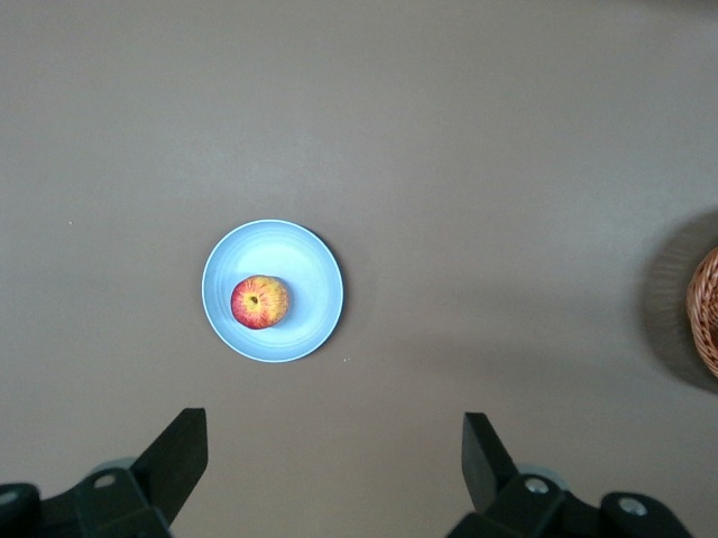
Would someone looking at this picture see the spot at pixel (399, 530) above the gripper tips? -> no
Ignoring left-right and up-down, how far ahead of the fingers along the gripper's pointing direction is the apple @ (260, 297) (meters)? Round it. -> 0.40 meters
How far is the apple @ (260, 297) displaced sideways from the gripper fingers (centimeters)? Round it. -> 12 centimeters to the left
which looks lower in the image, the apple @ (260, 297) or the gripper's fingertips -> the gripper's fingertips
